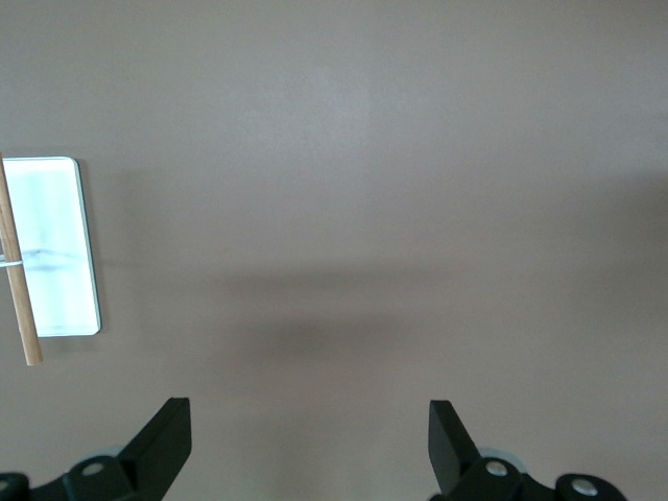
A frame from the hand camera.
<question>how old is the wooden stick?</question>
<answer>can't tell from the photo</answer>
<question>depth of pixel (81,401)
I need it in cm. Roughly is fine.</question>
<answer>~58 cm.</answer>
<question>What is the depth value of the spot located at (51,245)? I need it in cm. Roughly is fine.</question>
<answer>~53 cm.</answer>
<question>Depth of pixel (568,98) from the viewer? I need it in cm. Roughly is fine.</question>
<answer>~52 cm.</answer>
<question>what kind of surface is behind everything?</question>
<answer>a plain, greyish-beige surface</answer>
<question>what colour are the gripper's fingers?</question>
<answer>black</answer>
